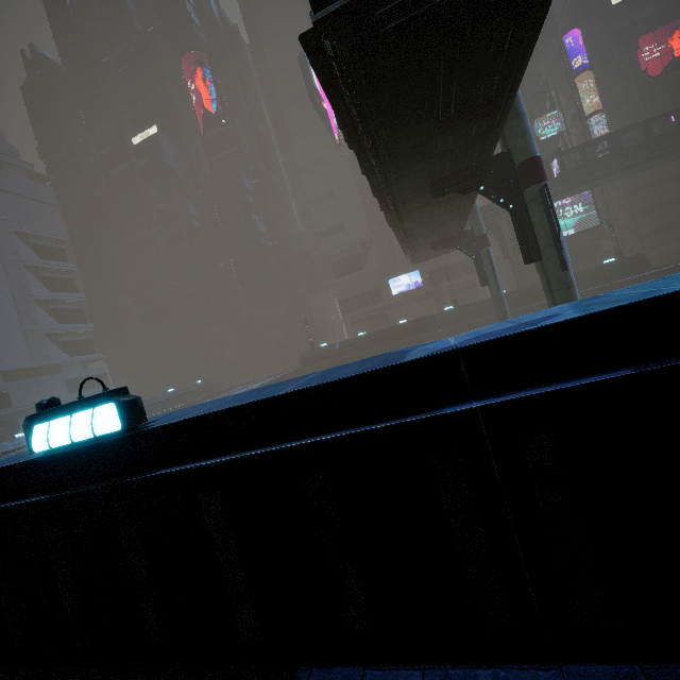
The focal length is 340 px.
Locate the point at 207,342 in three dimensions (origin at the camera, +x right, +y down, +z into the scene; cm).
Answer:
(-2653, 53, 6819)

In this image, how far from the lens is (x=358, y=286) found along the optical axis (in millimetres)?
59562

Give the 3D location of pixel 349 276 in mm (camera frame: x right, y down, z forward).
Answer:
(1593, -11150, 59969)

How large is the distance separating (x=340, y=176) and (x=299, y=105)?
1491 cm

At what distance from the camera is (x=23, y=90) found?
71.1 m

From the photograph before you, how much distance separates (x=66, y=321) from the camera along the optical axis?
61.7 m

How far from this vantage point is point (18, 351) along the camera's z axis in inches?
2085

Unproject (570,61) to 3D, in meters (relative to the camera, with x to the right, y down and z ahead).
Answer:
(33.24, -40.30, 49.12)

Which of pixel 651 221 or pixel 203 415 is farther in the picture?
pixel 651 221

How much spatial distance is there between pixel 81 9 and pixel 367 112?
99.7m

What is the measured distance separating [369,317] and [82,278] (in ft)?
199

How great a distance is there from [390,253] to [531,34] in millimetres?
50170

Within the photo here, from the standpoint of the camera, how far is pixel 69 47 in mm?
67250

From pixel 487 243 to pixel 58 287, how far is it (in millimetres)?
72169

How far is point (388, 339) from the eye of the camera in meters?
44.3

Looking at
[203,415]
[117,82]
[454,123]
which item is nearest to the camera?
[203,415]

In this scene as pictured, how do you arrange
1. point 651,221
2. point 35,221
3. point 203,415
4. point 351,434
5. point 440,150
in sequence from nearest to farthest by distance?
point 351,434 < point 203,415 < point 440,150 < point 651,221 < point 35,221

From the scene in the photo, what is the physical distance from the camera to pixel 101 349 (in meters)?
69.1

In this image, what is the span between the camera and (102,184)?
7231 cm

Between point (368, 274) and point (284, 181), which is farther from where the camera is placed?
point (284, 181)

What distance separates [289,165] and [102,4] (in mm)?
46781

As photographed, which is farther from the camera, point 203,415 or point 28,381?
point 28,381

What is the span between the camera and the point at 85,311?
224ft
